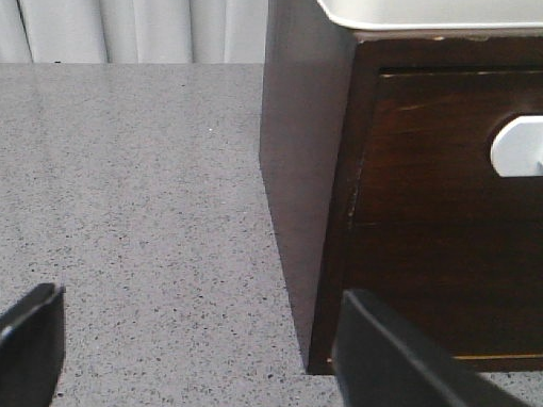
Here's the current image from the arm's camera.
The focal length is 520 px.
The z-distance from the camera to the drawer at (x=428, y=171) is twenty-four centimetres.
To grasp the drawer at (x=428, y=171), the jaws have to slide right.
